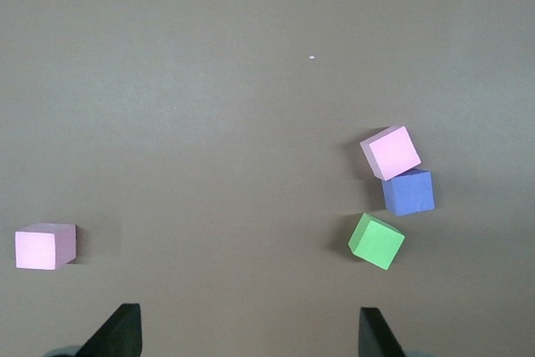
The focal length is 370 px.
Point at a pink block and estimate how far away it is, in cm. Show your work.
Pixel: (44, 244)
Edge pixels: (45, 223), (45, 269)
Size in the image = 269 − 223 = 46 px
Real size ≈ 7.7 cm
Distance = focal length × real size ÷ size in the image = 370 × 7.7 ÷ 46 = 61.9 cm
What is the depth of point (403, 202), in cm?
56.3
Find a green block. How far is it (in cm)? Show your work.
Pixel: (376, 241)
Edge pixels: (366, 260), (385, 223)
Size in the image = √((385 − 366)² + (260 − 223)²) = 42 px
Real size ≈ 6.4 cm
Distance = focal length × real size ÷ size in the image = 370 × 6.4 ÷ 42 = 56.4 cm
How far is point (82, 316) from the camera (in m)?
0.66
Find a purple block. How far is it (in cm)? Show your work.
Pixel: (408, 191)
Edge pixels: (385, 196), (432, 187)
Size in the image = √((432 − 385)² + (196 − 187)²) = 48 px
Real size ≈ 7.0 cm
Distance = focal length × real size ÷ size in the image = 370 × 7.0 ÷ 48 = 54.0 cm
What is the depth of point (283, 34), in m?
0.59
